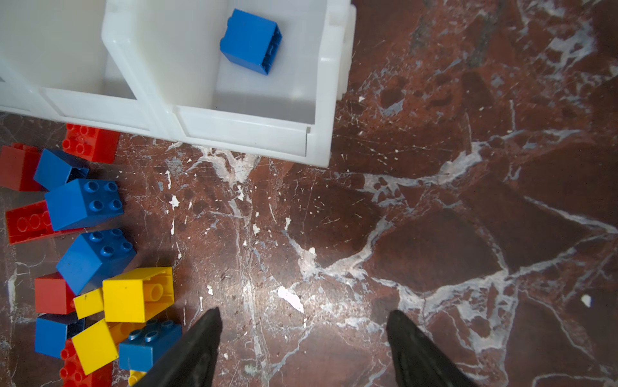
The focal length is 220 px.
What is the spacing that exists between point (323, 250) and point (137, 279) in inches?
5.94

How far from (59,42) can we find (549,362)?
42.8 centimetres

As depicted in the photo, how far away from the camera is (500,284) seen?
0.15 meters

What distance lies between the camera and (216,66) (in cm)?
18.5

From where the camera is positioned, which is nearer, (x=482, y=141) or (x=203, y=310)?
(x=482, y=141)

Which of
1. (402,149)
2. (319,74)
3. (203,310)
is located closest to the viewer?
(319,74)

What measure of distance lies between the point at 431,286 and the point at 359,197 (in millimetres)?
81

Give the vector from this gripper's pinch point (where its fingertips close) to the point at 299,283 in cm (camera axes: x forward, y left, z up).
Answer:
(8.6, 0.1, -1.9)

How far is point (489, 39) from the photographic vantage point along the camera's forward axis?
0.506 ft

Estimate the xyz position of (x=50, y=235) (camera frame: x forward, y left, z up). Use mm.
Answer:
(202, 233, -35)

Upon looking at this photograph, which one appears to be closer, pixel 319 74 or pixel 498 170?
pixel 319 74

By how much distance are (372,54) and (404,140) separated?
68 millimetres

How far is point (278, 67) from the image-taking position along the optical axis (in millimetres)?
179

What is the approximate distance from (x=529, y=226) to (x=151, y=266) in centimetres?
30.9

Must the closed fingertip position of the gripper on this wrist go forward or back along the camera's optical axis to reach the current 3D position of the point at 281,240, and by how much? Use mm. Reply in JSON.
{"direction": "forward", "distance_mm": 88}

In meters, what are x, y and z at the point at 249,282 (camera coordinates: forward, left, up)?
(0.188, 0.044, -0.071)

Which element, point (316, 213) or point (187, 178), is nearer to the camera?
point (316, 213)

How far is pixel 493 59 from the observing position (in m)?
0.15

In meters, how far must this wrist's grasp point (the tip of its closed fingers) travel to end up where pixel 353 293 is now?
0.09

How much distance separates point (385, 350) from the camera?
16.7cm

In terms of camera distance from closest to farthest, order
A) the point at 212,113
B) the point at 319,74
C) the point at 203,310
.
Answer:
1. the point at 319,74
2. the point at 212,113
3. the point at 203,310

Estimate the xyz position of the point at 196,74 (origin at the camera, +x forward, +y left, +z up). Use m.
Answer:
(0.164, 0.079, 0.085)

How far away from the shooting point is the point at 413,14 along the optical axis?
0.16m

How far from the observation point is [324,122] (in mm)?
122

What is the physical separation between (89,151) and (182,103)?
4.55 inches

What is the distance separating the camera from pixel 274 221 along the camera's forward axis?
0.603ft

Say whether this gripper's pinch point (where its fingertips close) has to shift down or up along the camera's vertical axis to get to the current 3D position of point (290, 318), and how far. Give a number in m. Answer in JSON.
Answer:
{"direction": "down", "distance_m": 0.046}
